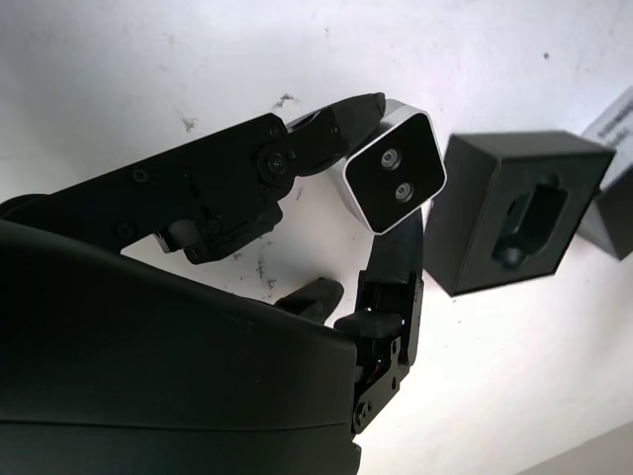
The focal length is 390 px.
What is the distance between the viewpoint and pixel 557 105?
233 mm

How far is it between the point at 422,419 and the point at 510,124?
1.026 ft

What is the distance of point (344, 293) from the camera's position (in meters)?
0.25

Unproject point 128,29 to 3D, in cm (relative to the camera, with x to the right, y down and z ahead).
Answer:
(-7.0, -7.5, 13.8)

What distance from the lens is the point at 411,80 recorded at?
0.618 feet

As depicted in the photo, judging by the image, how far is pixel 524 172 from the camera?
0.645 ft

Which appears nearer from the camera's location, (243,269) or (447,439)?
(243,269)

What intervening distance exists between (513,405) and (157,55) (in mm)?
521

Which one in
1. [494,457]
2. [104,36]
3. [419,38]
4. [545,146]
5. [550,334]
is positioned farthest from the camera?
[494,457]

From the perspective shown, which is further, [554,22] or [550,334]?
[550,334]

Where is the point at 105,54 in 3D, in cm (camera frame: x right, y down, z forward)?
(-7.9, -6.6, 13.9)

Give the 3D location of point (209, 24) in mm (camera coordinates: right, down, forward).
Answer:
(-44, -81, 146)

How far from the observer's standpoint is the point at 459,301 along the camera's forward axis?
30.8 centimetres

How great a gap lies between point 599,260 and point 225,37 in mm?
374

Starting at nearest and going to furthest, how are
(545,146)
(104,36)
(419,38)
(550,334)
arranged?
(104,36)
(419,38)
(545,146)
(550,334)

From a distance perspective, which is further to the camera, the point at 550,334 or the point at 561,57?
the point at 550,334

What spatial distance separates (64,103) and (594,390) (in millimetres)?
691

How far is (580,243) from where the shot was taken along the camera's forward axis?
32.9cm

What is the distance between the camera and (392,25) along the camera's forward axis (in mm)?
170

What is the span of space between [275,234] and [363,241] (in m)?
0.06

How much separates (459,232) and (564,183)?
64 mm

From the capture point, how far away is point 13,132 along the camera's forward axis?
5.58 inches

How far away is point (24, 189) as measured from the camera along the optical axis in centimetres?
15.3
